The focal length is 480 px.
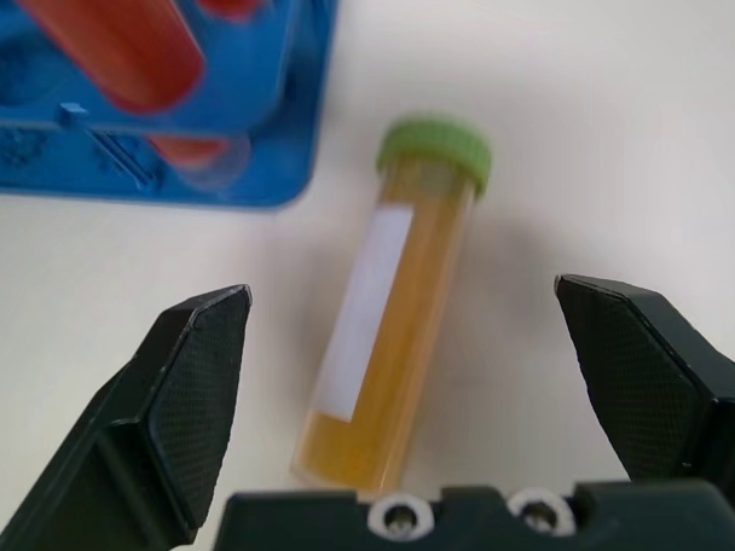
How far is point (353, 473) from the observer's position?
0.116 m

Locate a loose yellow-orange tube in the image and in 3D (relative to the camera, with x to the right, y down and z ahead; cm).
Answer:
(392,336), at (0.7, 1.5, 12.1)

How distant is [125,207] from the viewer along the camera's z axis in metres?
0.167

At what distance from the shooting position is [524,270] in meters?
0.142

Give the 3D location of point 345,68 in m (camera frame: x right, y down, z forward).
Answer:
(-0.008, -0.076, 0.175)

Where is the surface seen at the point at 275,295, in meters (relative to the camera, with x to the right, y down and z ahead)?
(-0.029, 0.006, 0.152)

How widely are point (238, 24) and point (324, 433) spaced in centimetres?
10.5

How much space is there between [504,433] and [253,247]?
95 mm

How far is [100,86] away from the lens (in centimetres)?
11.0

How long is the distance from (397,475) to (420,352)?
0.033 metres

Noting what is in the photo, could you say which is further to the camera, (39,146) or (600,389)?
(39,146)

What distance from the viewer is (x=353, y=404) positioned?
11.9 centimetres

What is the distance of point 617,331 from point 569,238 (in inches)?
2.75

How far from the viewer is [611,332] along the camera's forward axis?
83 millimetres

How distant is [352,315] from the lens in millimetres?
128

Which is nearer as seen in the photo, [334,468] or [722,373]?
[722,373]

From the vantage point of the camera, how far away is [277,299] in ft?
0.495

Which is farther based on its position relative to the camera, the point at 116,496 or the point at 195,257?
the point at 195,257
